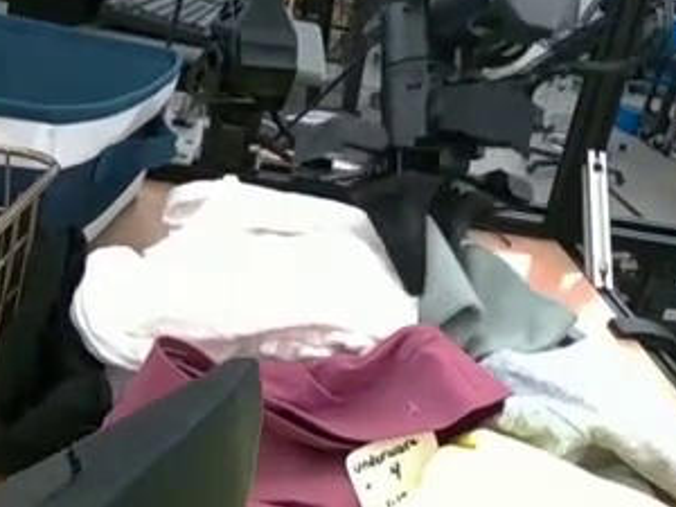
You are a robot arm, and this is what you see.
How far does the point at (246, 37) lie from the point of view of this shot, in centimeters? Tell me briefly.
The distance from the camera to the point at (246, 37) is 67.8 cm.
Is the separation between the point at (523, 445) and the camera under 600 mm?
yes
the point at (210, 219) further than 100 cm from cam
no
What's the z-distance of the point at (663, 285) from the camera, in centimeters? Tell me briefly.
Relative to the camera, the point at (663, 285) sits at a depth of 79.7 cm.
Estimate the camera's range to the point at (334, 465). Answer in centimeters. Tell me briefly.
The range from the camera to the point at (334, 465) is 32.4 cm.
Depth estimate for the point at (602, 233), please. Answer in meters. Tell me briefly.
Measured from the camera, the point at (602, 233) is 0.716 m away.
